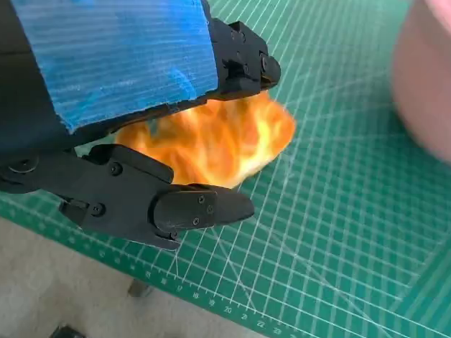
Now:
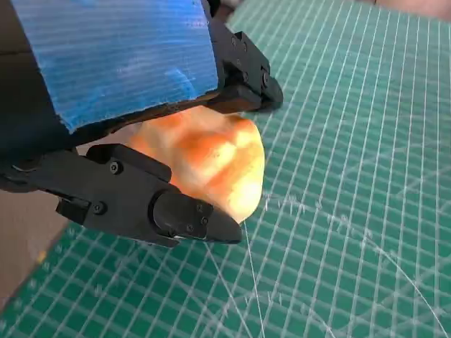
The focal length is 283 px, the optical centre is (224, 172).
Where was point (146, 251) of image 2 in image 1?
hidden
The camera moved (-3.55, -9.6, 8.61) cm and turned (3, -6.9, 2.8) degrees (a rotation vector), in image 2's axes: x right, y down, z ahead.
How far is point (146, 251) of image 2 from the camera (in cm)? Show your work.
Match in image 1: hidden, so can't triangulate
Depth ≈ 14.8 cm
